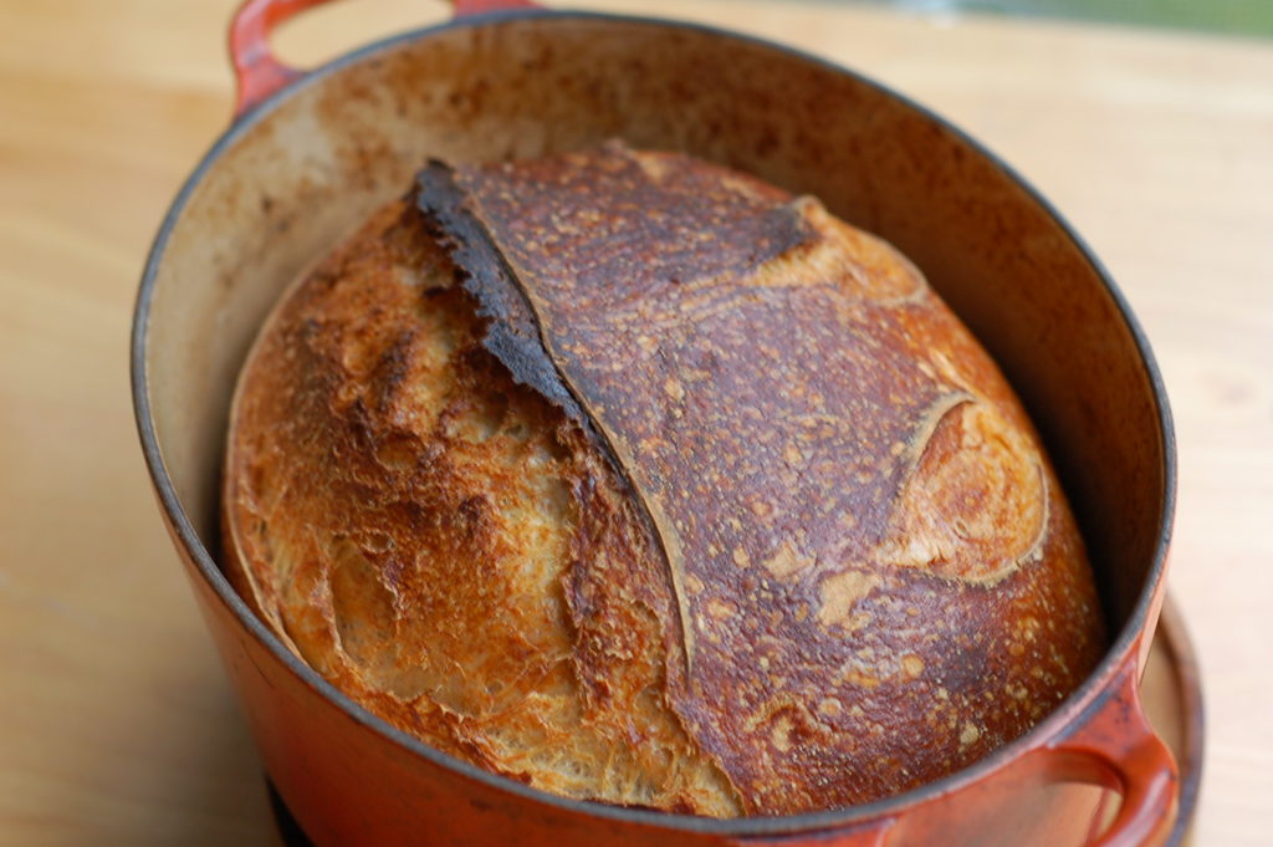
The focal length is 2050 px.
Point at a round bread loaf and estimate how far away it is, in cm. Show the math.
Pixel: (650, 494)
Opposite edges: (244, 373), (1103, 634)
Apparent span = sqrt((1103 - 244)**2 + (634 - 373)**2) = 898 px
True span ~ 22.0 cm
Depth = focal length * true span / apparent span = 2050 * 22.0 / 898 = 50.2 cm
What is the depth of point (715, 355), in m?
0.51
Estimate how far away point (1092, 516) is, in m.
0.56
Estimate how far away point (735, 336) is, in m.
0.52
